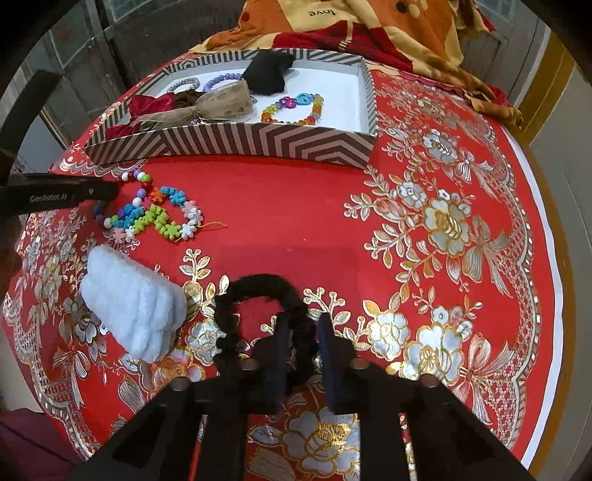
- depth from camera for the surface at (315, 358)
[A] 12.1 cm
[B] 5.9 cm
[C] 2.9 cm
- [A] 12.1 cm
- Going by depth from the camera, is the surface at (417, 133) the nearer one relative to the surface at (196, 413)?
[A] Yes
[B] No
- [B] No
- Between the surface at (261, 273) and the surface at (139, 185), which is at greater depth?
[A] the surface at (261, 273)
[B] the surface at (139, 185)
- [B] the surface at (139, 185)
